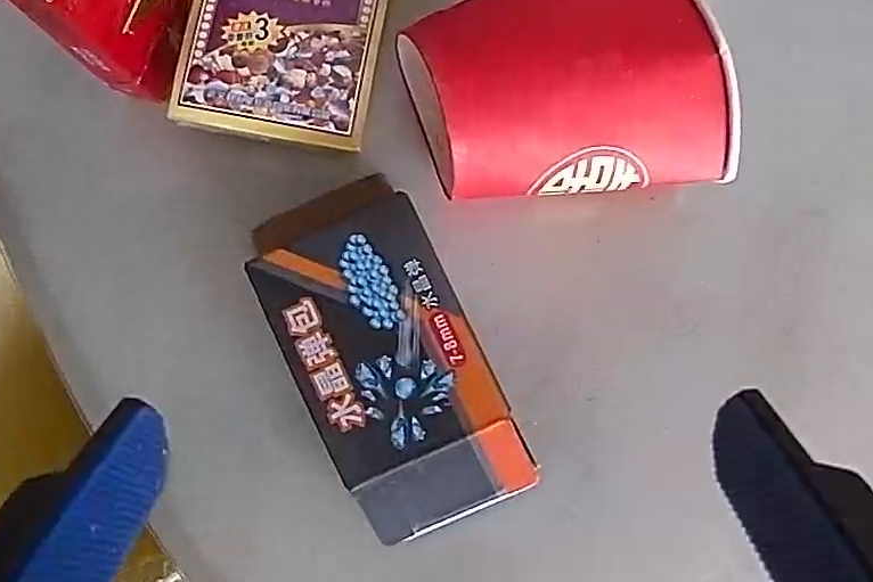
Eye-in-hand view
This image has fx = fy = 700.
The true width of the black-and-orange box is 0.05 meters.
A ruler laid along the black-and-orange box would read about 0.11 meters.
